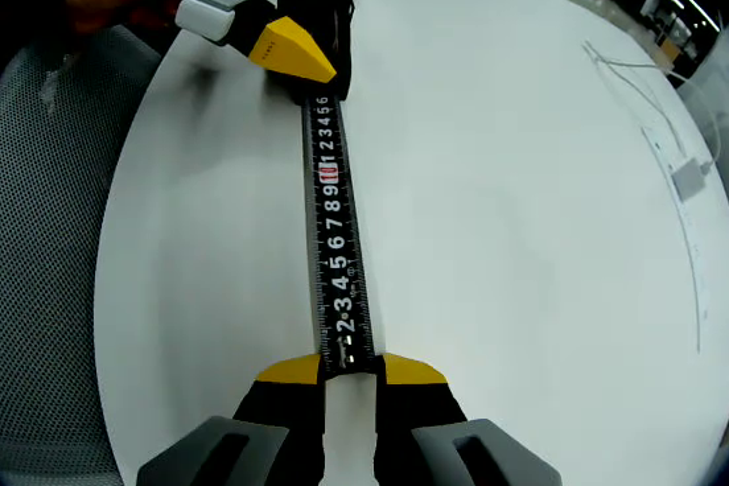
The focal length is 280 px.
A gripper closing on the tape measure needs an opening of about 0.023 meters.
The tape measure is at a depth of 0.115 meters.
